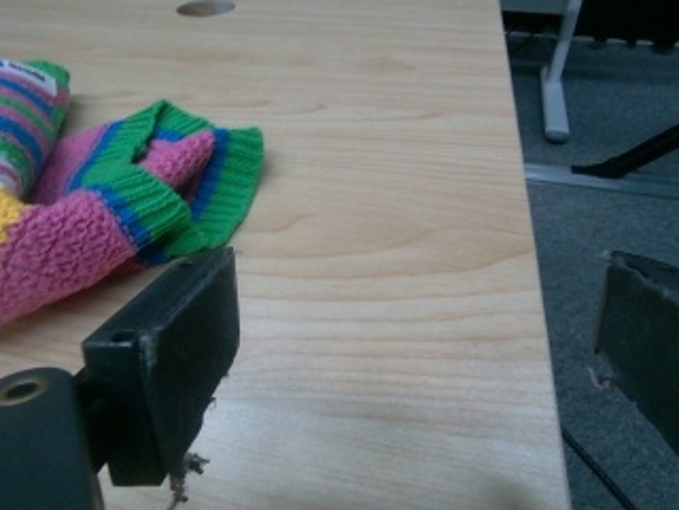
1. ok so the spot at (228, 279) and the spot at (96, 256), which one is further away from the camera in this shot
spot at (96, 256)
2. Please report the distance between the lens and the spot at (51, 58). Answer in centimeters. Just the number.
33
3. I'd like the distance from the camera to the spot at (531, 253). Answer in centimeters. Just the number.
18
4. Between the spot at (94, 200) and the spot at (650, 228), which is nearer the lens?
spot at (94, 200)
